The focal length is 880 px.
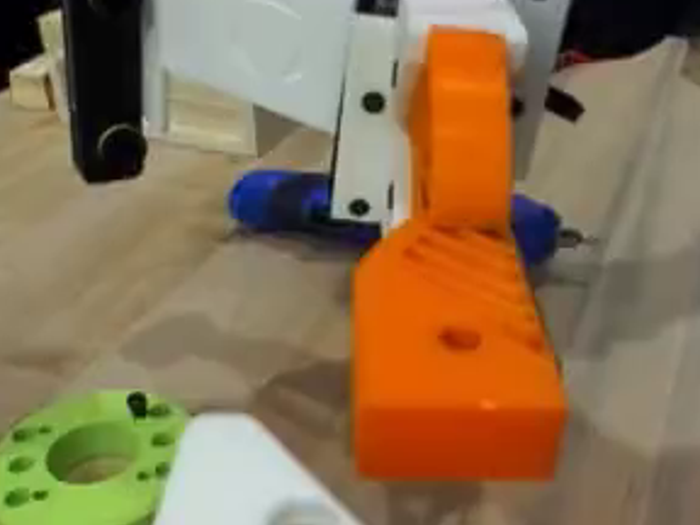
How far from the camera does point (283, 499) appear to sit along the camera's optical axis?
0.453 feet

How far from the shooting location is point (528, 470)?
159mm

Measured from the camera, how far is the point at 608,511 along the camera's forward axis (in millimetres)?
367

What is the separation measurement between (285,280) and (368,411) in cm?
37.6

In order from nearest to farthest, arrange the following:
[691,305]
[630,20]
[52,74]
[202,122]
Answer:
1. [630,20]
2. [691,305]
3. [202,122]
4. [52,74]

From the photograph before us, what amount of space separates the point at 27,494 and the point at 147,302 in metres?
0.167

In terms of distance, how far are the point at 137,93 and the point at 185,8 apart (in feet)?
0.144

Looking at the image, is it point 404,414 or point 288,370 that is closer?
point 404,414

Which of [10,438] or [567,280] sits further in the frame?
[567,280]

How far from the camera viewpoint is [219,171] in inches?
25.81

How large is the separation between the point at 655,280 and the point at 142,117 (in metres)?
0.313

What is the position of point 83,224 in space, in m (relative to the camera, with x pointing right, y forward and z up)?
(-0.172, 0.591, 0.024)

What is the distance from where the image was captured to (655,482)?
0.379m

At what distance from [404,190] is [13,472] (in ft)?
0.716

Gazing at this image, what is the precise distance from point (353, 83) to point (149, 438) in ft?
0.610

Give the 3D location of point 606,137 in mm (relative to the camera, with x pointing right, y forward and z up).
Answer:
(204, 695, 99)

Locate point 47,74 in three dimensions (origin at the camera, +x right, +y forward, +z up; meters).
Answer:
(-0.246, 0.750, 0.153)

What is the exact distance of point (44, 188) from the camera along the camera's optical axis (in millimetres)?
637

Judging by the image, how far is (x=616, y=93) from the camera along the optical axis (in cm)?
77.7

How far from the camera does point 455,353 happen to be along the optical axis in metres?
0.165

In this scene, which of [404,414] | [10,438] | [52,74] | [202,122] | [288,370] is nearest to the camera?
[404,414]

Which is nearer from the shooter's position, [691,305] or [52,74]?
[691,305]

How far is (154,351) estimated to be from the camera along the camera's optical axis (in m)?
0.471
